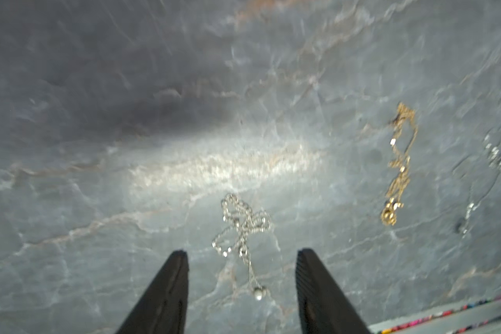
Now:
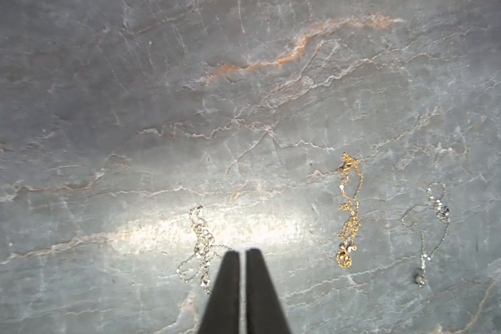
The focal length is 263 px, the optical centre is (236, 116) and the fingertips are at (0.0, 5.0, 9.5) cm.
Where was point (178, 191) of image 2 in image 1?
[207, 161]
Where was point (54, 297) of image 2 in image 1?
[82, 282]
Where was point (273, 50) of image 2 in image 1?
out of view
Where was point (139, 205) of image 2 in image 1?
[164, 180]
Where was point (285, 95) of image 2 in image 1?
[334, 35]
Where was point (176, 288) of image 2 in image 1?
[212, 260]
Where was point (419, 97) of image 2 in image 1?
[493, 28]
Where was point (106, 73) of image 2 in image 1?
[101, 18]
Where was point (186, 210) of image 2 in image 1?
[219, 181]
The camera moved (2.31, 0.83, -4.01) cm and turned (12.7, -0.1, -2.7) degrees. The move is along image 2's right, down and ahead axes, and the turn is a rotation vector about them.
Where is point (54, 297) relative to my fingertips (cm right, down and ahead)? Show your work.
Same point in image 1: (82, 282)
Lens distortion: small
Without the rotation = (82, 282) rotated by (-12.7, 0.1, 2.7) degrees = (43, 369)
Shift in y = 369 - 297 = 72 px
Pixels from centre = 369 - 116 = 253 px
Depth = (focal length × move down - pixels from centre × move ahead) / shift = (263 × 0.83 - 253 × (-4.01)) / 72 = (218.29 - (-1014.53)) / 72 = 1232.82 / 72 = 17.1 cm
Right of the camera ≈ -11.9 cm
Down from the camera ≈ 11.1 cm
From the fingertips = (right, down, depth) - fingertips = (-11.9, 11.1, 17.1) - (0.0, 5.0, 9.5) = (-11.9, 6.1, 7.6) cm
Between the fingers? no
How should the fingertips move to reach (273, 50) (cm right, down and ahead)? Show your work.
Same point in image 1: out of view, so can't triangulate
Depth ≈ 20.3 cm
Right of the camera ≈ 2.9 cm
Down from the camera ≈ -4.8 cm
From the fingertips = (right, down, depth) - fingertips = (2.9, -4.8, 20.3) - (0.0, 5.0, 9.5) = (2.9, -9.8, 10.8) cm
Between the fingers? no
